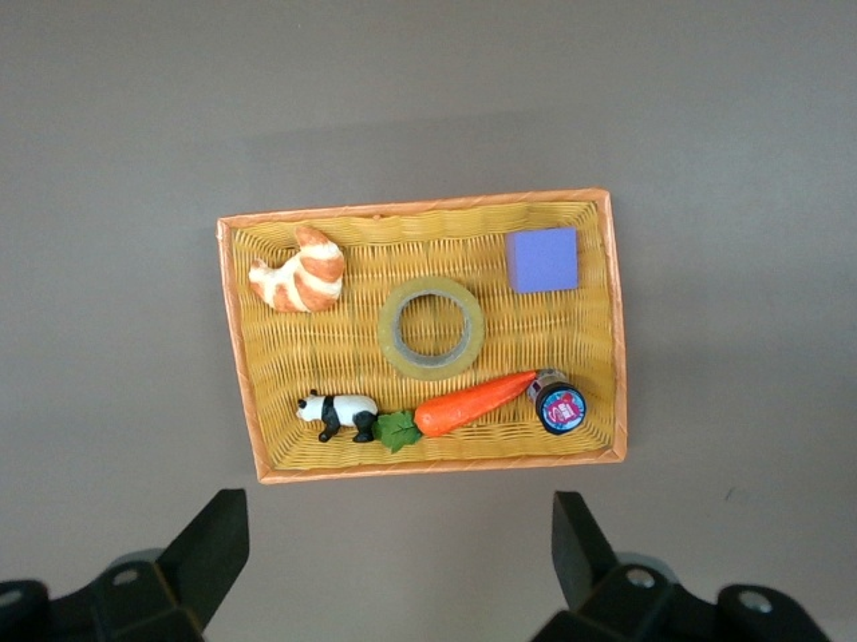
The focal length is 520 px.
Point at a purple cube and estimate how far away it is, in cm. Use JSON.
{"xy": [540, 254], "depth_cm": 51.8}
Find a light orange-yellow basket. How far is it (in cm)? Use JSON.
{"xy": [569, 331], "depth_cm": 58.7}
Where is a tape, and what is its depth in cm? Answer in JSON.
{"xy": [418, 367], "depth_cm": 54.9}
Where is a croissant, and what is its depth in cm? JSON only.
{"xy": [308, 281], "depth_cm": 53.6}
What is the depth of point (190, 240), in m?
0.586
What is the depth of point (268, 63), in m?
0.559
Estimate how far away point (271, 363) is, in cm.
57.9
